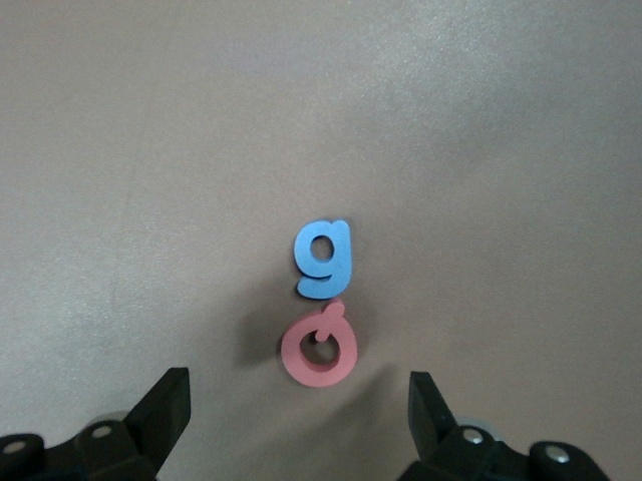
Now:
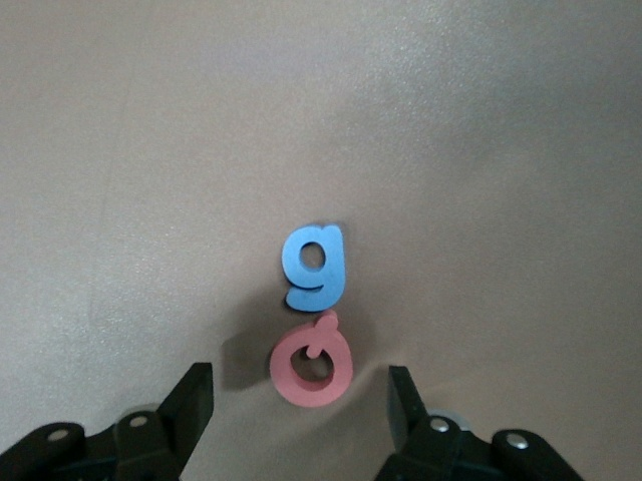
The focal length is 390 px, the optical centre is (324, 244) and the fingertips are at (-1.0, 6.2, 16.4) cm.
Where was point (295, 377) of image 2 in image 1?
[303, 359]
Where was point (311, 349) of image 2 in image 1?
[319, 333]
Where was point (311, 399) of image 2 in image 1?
[318, 379]
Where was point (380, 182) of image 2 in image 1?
[384, 182]
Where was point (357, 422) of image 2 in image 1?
[362, 401]
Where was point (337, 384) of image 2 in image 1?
[343, 366]
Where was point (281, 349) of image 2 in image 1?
[292, 333]
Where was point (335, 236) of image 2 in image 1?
[343, 230]
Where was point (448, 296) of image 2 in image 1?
[445, 286]
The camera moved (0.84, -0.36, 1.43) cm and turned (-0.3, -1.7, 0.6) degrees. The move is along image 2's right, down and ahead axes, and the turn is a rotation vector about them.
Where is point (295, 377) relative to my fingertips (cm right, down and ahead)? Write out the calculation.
In image 1: (303, 359)
Lens distortion: small
With the camera's turn undone = (303, 359) rotated by (0.3, 1.7, -0.6) degrees = (316, 357)
Shift in x = 316 - 295 = 21 px
Pixels from centre = 316 - 324 = -8 px
Depth = (focal length · move right - pixels from centre · move ahead) / shift = (390 · 0.84 - (-8) · 1.43) / 21 = (327.6 - (-11.44)) / 21 = 339.04 / 21 = 16.1 cm
Right of the camera = (x - centre x) · depth / focal length = (295 - 324) · 16.1 / 390 = -1.2 cm
Down from the camera = (y - centre y) · depth / focal length = (377 - 244) · 16.1 / 390 = 5.5 cm
Offset = (right, down, depth) - fingertips = (-1.2, 5.5, 16.1) - (-1.0, 6.2, 16.4) = (-0.2, -0.7, -0.3) cm
Between the fingers? yes
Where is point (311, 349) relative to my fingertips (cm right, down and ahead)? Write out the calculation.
In image 1: (319, 333)
Lens distortion: small
With the camera's turn undone = (319, 333) rotated by (0.3, 1.7, -0.6) degrees = (331, 331)
Shift in x = 331 - 311 = 20 px
Pixels from centre = 331 - 324 = 7 px
Depth = (focal length · move right - pixels from centre · move ahead) / shift = (390 · 0.84 - 7 · 1.43) / 20 = (327.6 - 10.01) / 20 = 317.59 / 20 = 15.9 cm
Right of the camera = (x - centre x) · depth / focal length = (311 - 324) · 15.9 / 390 = -0.5 cm
Down from the camera = (y - centre y) · depth / focal length = (349 - 244) · 15.9 / 390 = 4.3 cm
Offset = (right, down, depth) - fingertips = (-0.5, 4.3, 15.9) - (-1.0, 6.2, 16.4) = (0.5, -1.9, -0.5) cm
Between the fingers? no
